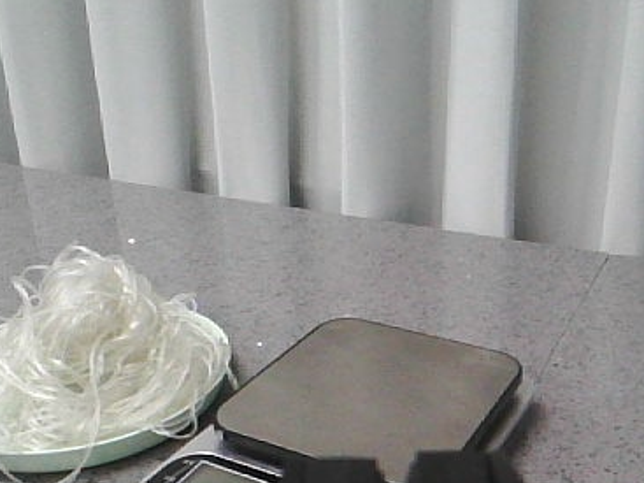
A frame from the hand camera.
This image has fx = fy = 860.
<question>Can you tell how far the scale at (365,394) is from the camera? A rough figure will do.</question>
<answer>48 cm.</answer>
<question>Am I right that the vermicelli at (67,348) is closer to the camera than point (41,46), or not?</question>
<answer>Yes.</answer>
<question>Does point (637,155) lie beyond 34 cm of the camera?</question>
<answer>Yes.</answer>
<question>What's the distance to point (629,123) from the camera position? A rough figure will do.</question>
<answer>72 cm.</answer>
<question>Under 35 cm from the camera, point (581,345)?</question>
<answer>No.</answer>
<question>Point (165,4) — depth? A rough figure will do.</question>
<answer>92 cm.</answer>
